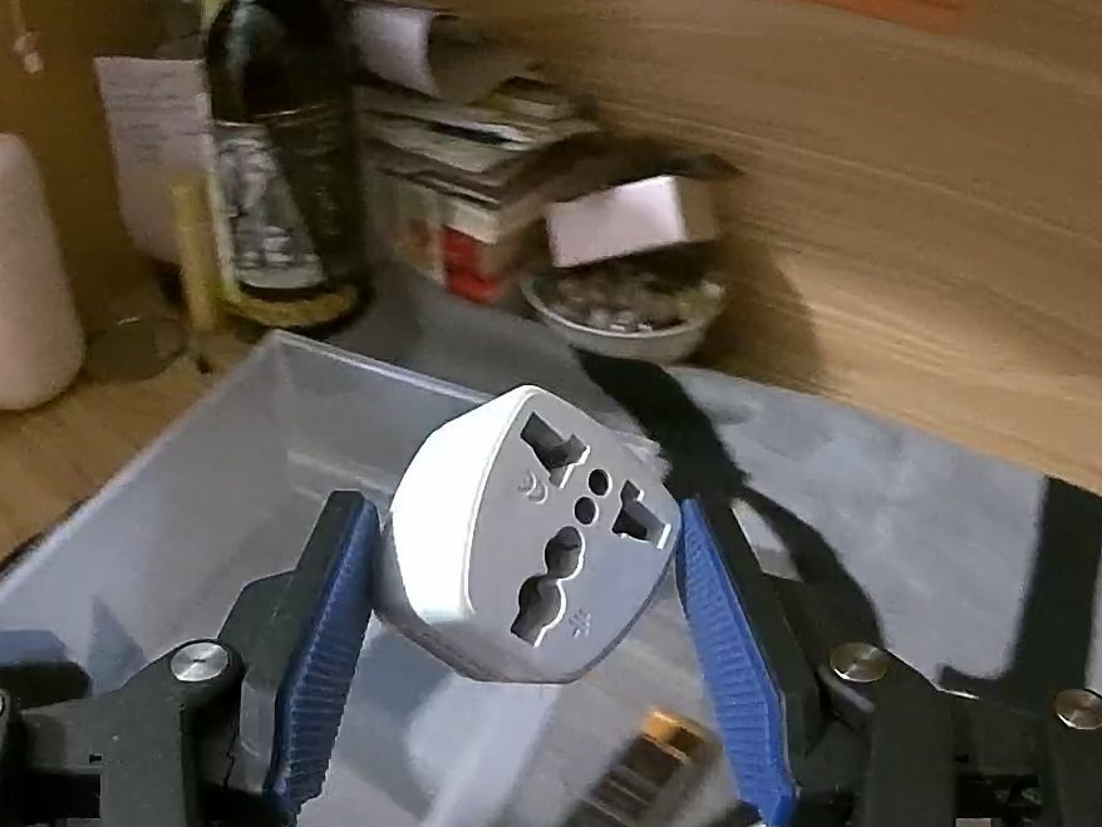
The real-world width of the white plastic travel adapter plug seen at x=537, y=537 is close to 4.2 cm.
